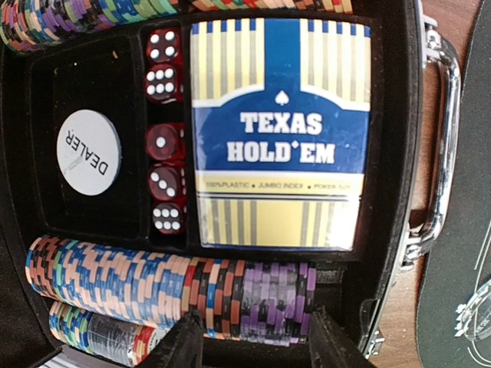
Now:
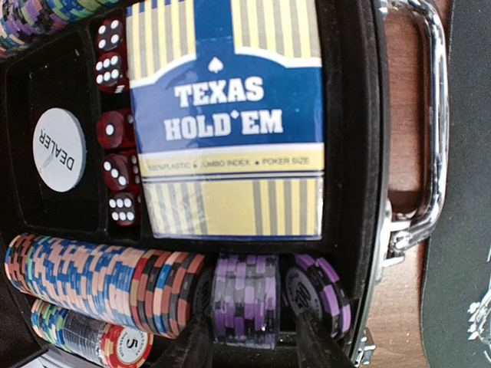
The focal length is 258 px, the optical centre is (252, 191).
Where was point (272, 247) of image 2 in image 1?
[311, 256]
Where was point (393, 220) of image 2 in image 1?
[409, 236]
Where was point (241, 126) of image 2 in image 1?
[299, 155]
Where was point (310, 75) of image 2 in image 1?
[361, 117]
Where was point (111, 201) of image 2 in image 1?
[156, 210]
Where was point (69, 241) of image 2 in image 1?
[103, 247]
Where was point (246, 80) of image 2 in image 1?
[308, 115]
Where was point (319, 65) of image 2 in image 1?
[368, 110]
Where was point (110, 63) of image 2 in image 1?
[164, 75]
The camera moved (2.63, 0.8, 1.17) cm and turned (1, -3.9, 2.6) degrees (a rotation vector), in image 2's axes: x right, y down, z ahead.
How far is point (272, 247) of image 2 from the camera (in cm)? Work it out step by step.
Match in image 1: (311, 256)
Lens distortion: small
Corrected for the turn = (311, 256) rotated by (-1, 3.9, -2.6) degrees = (333, 259)
Shift in x = 333 - 272 = 61 px
Pixels from centre = 333 - 252 = 81 px
Depth = (focal length * move right - pixels from centre * move ahead) / shift = (258 * 2.63 - 81 * 1.17) / 61 = (678.54 - 94.77) / 61 = 583.77 / 61 = 9.6 cm
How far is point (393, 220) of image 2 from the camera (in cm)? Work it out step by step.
Match in image 1: (409, 236)
Lens distortion: too large to triangulate
Estimated depth ~ 8.2 cm
